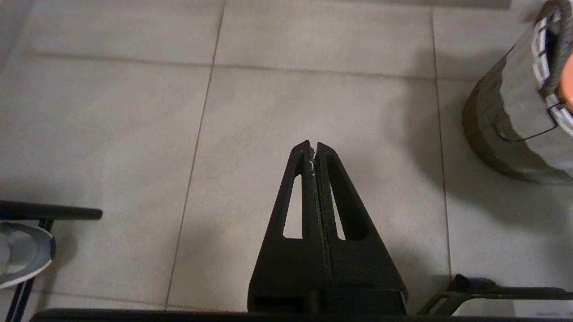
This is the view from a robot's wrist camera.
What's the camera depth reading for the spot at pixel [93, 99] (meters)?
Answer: 0.769m
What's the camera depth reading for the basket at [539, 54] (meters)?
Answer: 0.419m
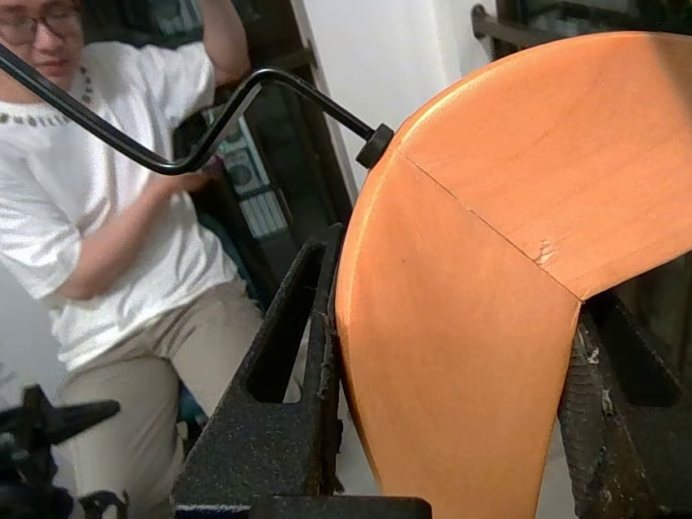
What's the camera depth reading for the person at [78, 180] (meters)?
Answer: 1.098m
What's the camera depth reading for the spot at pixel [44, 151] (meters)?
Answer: 1.056m
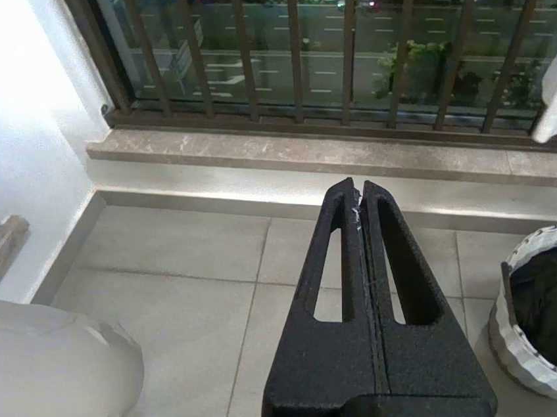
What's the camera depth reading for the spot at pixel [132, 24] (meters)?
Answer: 1.093m
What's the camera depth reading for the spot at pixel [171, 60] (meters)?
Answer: 1.184m
